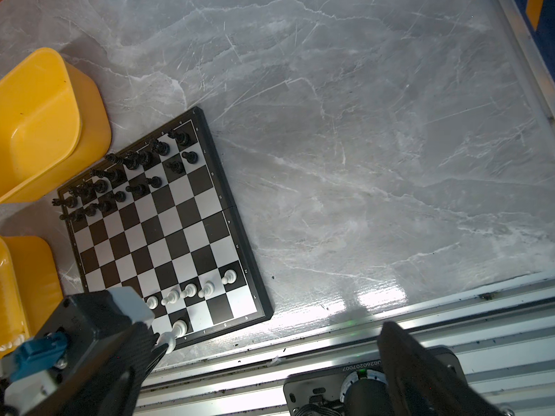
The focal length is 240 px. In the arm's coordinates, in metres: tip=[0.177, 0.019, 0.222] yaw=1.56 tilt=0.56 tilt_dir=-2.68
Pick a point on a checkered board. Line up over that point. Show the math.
Checkered board: at (169, 239)
Spot straight below the gripper: (307, 245)
Offset right in the picture ≈ -0.191 m
Offset up in the picture ≈ 0.003 m
Picture right, in the arm's axes = (cos(yaw), sin(yaw)) = (cos(1.56), sin(1.56)) = (0.011, 1.000)
Picture up, in the arm's axes = (-sin(yaw), cos(yaw)) = (-1.000, 0.011)
Move = offset right · picture right + offset up · picture up = -0.191 · (0.011, 1.000) + 0.003 · (-1.000, 0.011) = (-0.005, -0.191) m
Target = tip + move = (0.177, 0.019) + (-0.005, -0.191) = (0.172, -0.172) m
Length of the move = √((-0.005)² + (-0.191)²) = 0.191 m
Lined up already (within 0.02 m)? 0.191 ≥ 0.02, so no
